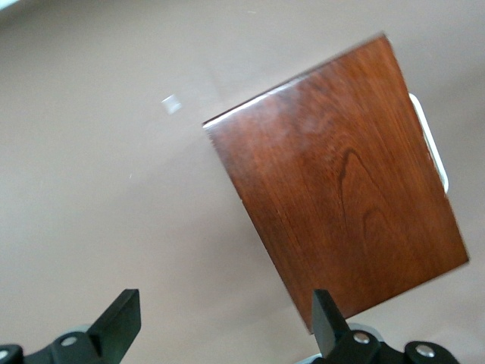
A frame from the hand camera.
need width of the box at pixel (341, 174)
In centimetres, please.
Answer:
25.3 cm
